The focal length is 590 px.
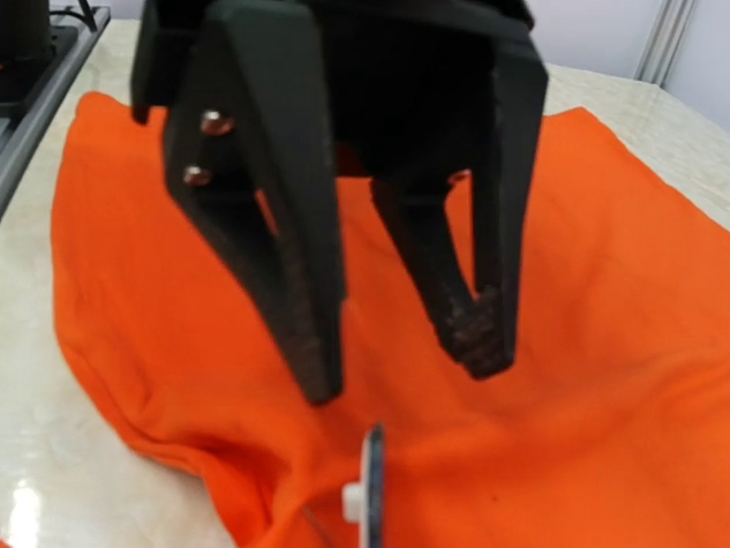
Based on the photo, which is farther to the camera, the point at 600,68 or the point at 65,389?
the point at 600,68

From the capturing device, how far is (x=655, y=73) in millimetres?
773

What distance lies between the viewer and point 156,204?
0.291 meters

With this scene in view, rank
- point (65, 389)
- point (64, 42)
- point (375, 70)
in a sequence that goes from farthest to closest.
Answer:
point (64, 42), point (65, 389), point (375, 70)

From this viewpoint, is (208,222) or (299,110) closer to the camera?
(299,110)

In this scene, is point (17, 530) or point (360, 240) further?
point (360, 240)

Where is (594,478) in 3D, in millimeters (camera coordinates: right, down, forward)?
(83, 74, 199)

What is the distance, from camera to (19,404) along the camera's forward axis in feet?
0.601

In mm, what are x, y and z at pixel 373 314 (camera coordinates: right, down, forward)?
(3, 17, 252)

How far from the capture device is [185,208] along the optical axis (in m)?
0.145

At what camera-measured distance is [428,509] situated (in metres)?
0.176

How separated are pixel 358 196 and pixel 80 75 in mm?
267

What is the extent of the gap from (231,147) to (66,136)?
0.251 m

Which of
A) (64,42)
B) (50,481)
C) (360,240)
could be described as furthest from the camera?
(64,42)

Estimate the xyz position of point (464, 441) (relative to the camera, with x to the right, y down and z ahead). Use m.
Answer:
(0.035, 0.058, 0.199)

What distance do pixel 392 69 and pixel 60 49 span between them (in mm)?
405

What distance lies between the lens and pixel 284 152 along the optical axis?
10.6cm

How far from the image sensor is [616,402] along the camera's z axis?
0.756ft

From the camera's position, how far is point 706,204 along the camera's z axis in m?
0.434

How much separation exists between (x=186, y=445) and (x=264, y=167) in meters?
0.106

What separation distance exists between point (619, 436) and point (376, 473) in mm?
153

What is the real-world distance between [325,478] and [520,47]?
131mm

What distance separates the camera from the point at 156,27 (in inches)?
4.73
